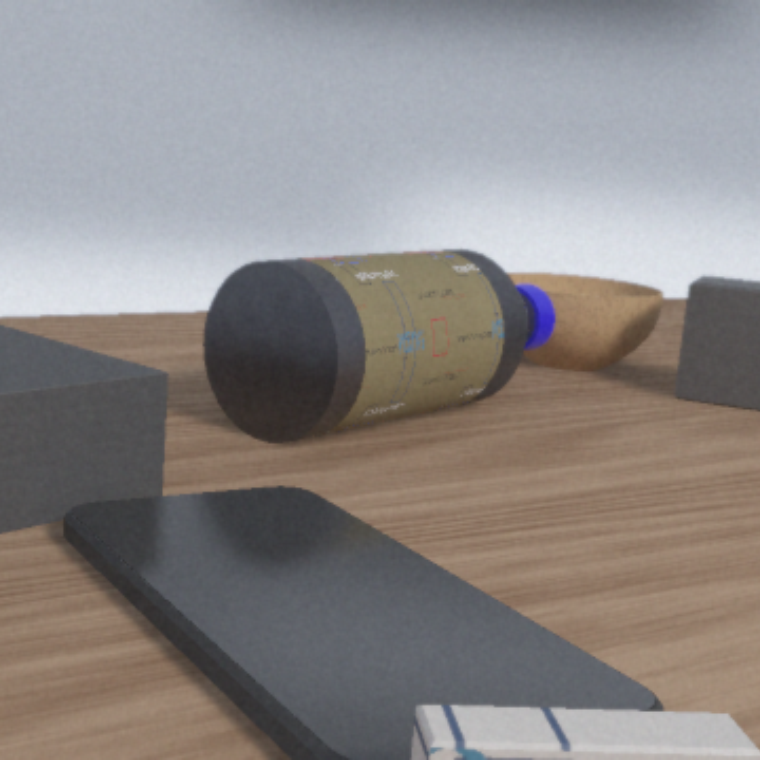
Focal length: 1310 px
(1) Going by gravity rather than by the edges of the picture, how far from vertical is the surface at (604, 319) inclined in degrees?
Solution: 11°
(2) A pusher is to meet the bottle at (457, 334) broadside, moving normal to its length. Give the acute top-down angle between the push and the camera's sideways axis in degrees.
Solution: 37°
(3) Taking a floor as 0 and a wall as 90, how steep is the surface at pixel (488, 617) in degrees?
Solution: 0°
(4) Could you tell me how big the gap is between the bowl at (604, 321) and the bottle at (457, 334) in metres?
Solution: 0.031 m
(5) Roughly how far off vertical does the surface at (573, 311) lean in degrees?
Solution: 7°
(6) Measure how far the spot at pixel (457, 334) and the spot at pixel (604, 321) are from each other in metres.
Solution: 0.150 m
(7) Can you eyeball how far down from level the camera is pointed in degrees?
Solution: 11°
